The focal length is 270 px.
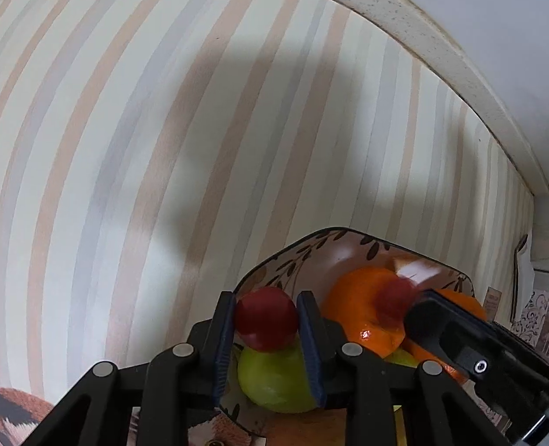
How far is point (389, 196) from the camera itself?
19.7 cm

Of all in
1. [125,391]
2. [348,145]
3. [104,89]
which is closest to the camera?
[125,391]

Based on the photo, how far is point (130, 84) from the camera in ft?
0.439

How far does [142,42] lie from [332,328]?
19.7 cm

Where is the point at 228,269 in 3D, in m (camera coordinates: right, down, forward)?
(-0.028, 0.028, 0.159)

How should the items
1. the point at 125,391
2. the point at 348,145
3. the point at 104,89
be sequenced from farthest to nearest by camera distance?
the point at 348,145, the point at 104,89, the point at 125,391

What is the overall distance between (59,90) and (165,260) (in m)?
0.136

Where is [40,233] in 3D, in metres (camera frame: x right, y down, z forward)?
(-0.142, 0.006, 0.119)

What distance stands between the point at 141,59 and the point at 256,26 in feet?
0.279

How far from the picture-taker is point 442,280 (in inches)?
7.45

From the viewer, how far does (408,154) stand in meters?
0.204

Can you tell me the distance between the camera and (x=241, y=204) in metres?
0.160

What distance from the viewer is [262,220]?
0.165m

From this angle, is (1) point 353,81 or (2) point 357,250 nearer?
(2) point 357,250

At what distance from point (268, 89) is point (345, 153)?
7.0 cm

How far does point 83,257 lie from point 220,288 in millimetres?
87

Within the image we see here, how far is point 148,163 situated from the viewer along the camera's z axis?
14.1 cm

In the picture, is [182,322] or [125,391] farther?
[182,322]

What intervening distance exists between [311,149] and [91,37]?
177mm

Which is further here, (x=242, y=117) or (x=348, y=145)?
(x=348, y=145)

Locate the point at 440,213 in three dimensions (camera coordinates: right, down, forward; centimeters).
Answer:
(15.8, -1.0, 22.1)

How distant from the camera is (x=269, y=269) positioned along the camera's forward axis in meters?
0.141

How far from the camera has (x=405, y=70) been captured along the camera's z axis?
204 mm
